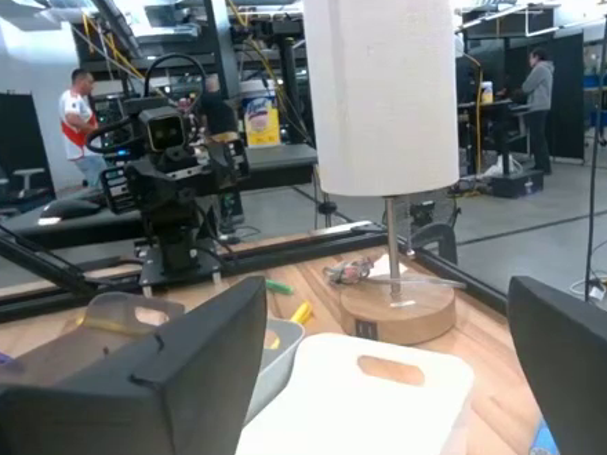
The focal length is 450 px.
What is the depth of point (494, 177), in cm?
500.7
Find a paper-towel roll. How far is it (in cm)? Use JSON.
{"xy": [377, 10], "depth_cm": 38.6}
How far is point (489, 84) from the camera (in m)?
5.003
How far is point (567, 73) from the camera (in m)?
4.466
